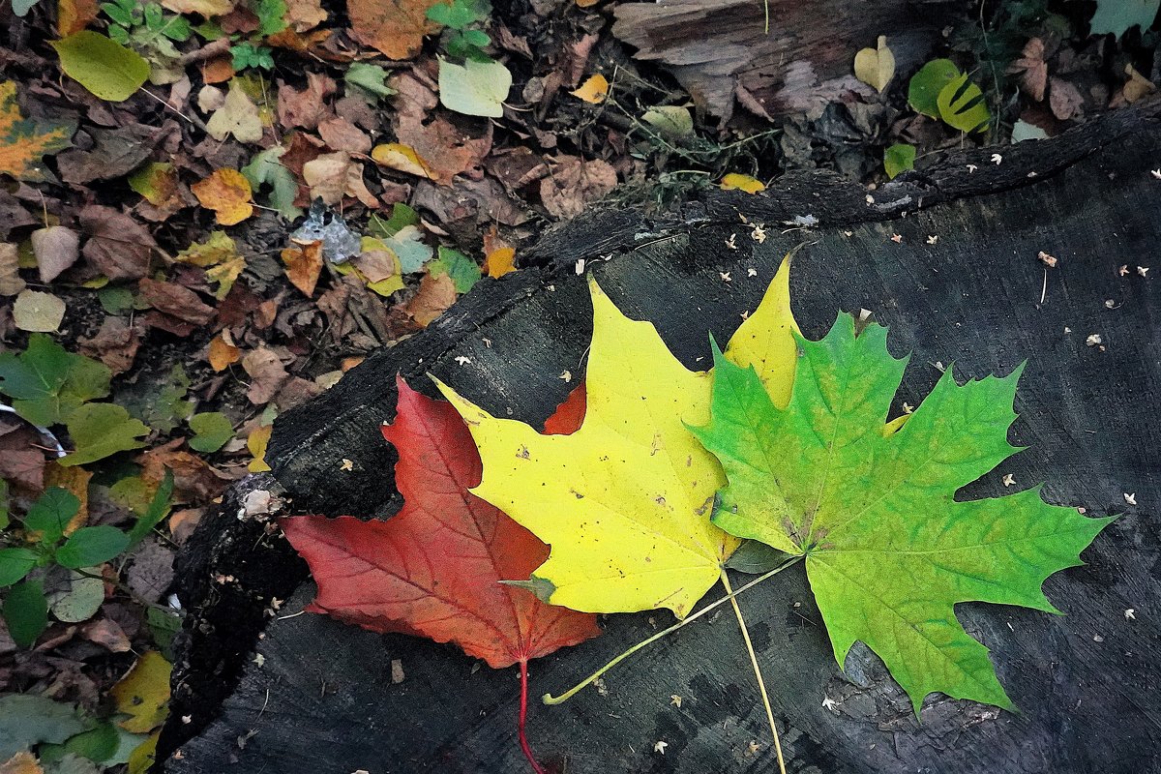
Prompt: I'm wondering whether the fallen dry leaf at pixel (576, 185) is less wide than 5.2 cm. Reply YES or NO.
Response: YES.

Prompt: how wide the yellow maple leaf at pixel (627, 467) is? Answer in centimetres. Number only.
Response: 12.2

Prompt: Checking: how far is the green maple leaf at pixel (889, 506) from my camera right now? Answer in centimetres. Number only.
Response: 25.2

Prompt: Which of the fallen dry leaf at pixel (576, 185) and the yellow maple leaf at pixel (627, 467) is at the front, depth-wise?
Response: yellow maple leaf

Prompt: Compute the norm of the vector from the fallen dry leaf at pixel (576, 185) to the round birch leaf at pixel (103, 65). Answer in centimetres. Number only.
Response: 22.8

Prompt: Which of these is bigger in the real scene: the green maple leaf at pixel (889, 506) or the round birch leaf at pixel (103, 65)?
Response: green maple leaf

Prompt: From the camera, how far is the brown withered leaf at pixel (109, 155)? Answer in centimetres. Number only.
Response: 39.7

